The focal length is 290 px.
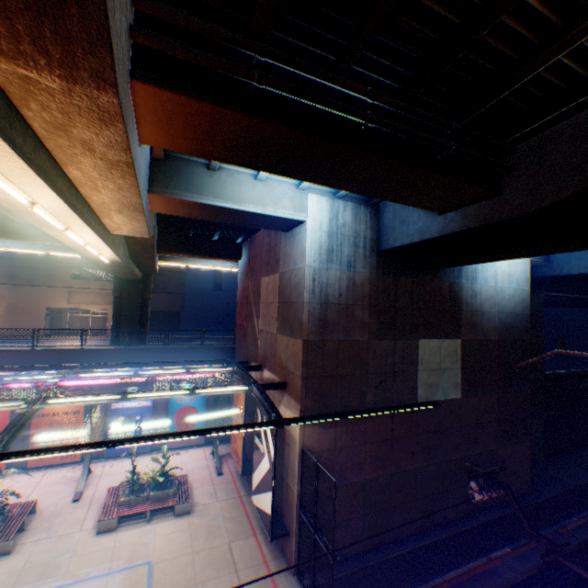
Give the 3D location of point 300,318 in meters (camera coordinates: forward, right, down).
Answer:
(12.09, 0.28, 1.00)

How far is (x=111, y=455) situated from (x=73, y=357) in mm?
6778

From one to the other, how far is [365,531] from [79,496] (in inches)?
566

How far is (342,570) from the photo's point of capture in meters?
11.6

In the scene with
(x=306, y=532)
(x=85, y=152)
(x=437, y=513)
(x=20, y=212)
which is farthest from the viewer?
(x=437, y=513)

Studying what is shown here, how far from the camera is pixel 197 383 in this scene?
21.3 m

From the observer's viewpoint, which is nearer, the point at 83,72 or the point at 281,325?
the point at 83,72

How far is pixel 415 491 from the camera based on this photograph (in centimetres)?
1393

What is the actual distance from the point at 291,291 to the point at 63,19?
1064cm

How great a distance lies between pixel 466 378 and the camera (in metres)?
15.6

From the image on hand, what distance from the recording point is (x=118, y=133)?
4.89 m

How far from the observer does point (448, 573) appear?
1171cm

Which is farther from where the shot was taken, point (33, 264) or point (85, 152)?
point (33, 264)

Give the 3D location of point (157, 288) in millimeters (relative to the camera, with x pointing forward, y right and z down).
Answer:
(39406, -18287, -800)

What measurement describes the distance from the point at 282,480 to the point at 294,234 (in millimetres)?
10858

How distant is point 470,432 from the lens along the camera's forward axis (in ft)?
51.1

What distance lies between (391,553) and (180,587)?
8531mm

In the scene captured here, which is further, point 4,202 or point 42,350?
point 42,350

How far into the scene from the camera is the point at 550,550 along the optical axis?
6.18 metres

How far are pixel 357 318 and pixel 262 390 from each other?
5.06 m

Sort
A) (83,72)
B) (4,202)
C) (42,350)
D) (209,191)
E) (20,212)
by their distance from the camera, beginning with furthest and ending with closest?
(42,350)
(209,191)
(20,212)
(4,202)
(83,72)

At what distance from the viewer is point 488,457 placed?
16.1 meters

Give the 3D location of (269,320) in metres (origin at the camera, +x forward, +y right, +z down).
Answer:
(15.66, -1.30, 1.40)
